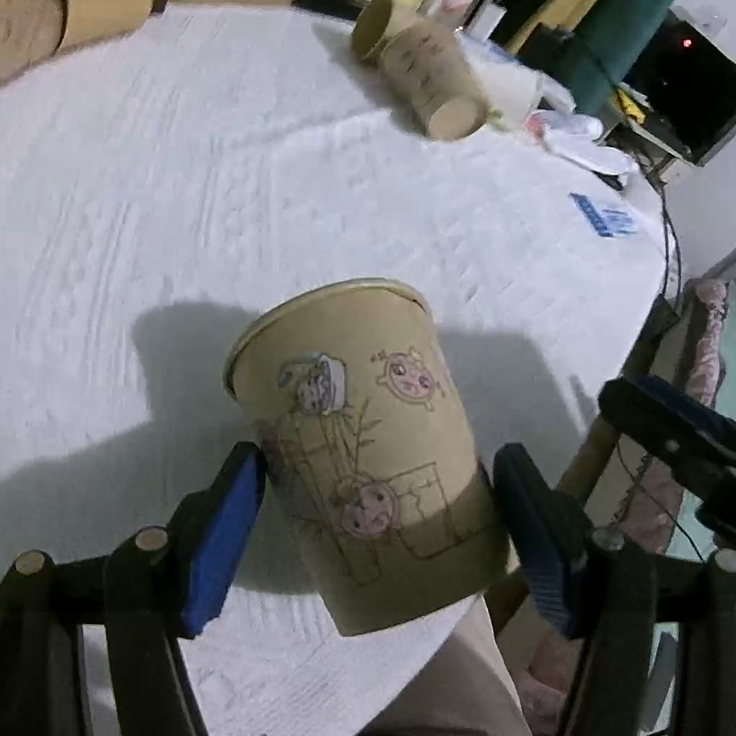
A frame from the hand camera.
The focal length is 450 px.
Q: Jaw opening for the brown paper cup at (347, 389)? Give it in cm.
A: 5.5 cm or so.
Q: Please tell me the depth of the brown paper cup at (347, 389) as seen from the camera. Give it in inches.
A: Close to 4.3 in.
